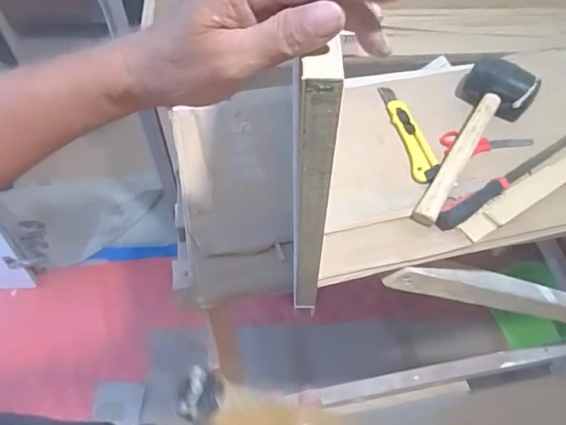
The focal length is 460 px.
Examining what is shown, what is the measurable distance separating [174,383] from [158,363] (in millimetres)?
81

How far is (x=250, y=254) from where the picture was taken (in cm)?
54.4

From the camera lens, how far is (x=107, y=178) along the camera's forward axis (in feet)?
5.177

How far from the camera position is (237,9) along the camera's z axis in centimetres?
23.1

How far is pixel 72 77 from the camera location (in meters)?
0.271

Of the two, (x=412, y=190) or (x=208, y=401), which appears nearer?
(x=208, y=401)

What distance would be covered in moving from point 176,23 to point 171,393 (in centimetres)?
129.5

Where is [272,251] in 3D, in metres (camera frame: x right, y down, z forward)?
(-0.012, 0.047, 0.551)

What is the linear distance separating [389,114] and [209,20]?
472 mm

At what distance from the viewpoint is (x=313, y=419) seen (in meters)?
0.297

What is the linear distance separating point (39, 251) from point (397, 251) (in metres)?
1.441

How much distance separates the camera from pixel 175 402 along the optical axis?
1.328 meters

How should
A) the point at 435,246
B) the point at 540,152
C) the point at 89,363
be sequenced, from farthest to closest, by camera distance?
the point at 89,363
the point at 540,152
the point at 435,246

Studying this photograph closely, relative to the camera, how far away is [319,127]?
255mm

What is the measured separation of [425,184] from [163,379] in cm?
108.2

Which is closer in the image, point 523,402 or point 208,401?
point 208,401

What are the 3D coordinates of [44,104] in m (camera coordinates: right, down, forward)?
(-0.144, -0.065, 0.277)

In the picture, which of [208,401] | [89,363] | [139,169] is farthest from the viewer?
[139,169]

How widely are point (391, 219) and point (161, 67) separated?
39.1 cm

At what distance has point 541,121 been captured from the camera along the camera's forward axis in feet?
2.153

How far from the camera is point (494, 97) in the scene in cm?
63.2

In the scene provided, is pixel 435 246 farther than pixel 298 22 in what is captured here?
Yes

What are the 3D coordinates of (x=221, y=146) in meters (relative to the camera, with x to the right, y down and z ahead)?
(-0.086, -0.092, 0.636)
